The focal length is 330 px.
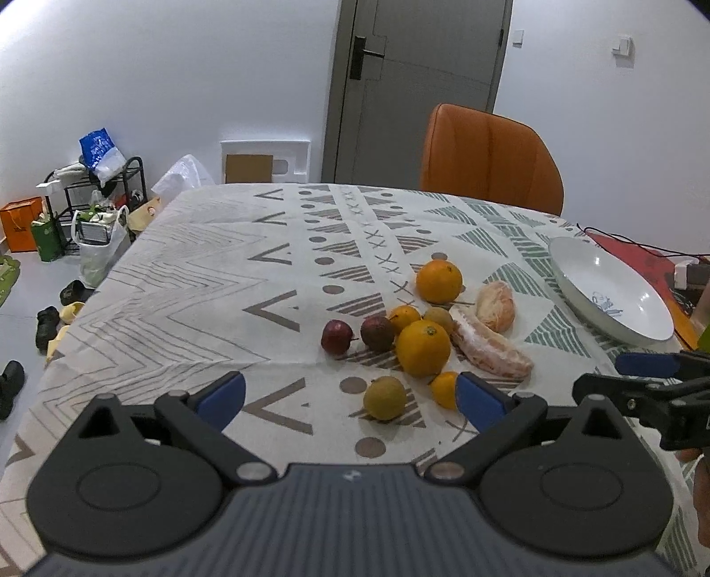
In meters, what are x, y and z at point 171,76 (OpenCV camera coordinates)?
(-0.878, -1.073, 1.166)

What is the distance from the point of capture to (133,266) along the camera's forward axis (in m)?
0.28

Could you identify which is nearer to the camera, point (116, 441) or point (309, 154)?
point (116, 441)

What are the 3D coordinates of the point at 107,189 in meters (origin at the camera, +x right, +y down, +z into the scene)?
(-1.275, -0.556, 1.305)

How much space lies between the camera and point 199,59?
1.15 meters

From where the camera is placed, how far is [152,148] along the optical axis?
53.77 inches

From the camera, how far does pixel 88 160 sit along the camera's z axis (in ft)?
3.71

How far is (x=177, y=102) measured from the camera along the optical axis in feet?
4.13

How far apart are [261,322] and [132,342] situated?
10.3 centimetres

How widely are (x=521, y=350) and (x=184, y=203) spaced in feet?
1.45

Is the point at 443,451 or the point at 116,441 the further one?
the point at 443,451

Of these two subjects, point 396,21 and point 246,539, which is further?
point 396,21

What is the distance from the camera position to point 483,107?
57.97 inches

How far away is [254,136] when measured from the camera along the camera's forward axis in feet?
4.76

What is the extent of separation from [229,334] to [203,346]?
21mm

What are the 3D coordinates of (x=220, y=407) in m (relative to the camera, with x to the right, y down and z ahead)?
(-0.048, 0.041, 0.110)

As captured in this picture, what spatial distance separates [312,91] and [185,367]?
155.4 centimetres

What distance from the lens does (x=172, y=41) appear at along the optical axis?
105.1 cm

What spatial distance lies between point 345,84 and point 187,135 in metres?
0.82

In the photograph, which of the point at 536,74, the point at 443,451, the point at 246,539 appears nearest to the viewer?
the point at 246,539

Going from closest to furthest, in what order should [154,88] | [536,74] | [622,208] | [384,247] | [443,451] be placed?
[443,451] < [384,247] < [622,208] < [536,74] < [154,88]

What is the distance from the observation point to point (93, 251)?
3.852ft

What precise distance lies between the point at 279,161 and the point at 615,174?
4.862ft
